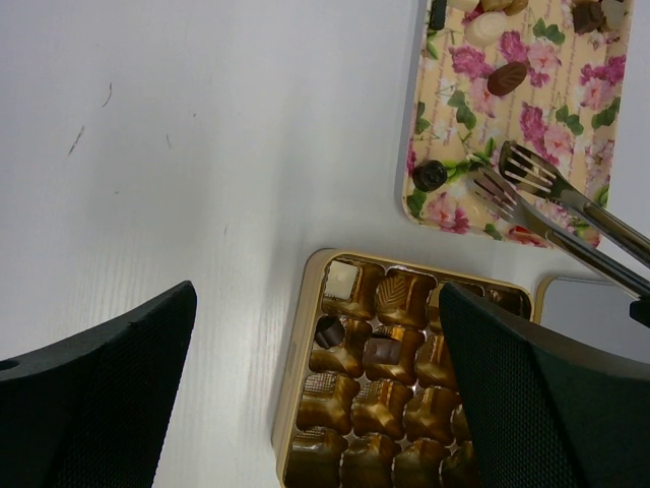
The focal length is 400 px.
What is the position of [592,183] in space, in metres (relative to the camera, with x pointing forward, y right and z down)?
(0.390, 0.264, -0.062)

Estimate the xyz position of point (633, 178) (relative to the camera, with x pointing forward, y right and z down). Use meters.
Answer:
(0.408, 0.318, -0.070)

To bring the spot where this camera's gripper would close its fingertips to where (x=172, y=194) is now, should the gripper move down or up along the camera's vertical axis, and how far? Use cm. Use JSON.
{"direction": "up", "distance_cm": 5.8}

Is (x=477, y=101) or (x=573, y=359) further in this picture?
(x=477, y=101)

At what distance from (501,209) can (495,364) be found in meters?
0.28

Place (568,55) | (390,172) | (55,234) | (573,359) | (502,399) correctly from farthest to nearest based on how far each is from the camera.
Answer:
(568,55) > (390,172) > (55,234) > (502,399) > (573,359)

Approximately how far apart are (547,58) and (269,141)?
0.921ft

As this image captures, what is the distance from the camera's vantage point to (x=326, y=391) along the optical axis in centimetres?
32.8

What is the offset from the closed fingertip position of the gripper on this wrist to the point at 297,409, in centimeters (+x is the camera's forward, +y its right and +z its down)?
(12.5, -1.7, 9.4)

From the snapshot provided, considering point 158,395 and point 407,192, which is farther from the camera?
point 407,192

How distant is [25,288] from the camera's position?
286 mm

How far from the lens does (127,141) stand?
0.980 feet

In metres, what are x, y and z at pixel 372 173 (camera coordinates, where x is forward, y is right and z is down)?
(0.344, 0.040, -0.063)

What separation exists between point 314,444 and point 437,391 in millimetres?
110

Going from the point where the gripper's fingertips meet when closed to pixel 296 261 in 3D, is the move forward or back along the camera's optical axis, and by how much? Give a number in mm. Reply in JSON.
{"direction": "forward", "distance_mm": 181}

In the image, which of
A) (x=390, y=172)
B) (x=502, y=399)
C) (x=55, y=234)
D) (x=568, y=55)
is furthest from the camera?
(x=568, y=55)

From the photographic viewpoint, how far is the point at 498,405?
10.2 cm

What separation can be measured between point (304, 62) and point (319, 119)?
0.157 feet

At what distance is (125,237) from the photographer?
0.986ft

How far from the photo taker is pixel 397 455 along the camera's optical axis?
1.019 feet

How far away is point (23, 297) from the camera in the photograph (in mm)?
286

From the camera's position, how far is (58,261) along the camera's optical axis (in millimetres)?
290

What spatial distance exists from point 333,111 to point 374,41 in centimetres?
7.3

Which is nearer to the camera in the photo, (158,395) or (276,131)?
(158,395)

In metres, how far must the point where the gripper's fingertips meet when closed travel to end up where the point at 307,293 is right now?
0.15

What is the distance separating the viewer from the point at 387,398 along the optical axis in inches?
13.04

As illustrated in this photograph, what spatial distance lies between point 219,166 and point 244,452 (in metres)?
0.23
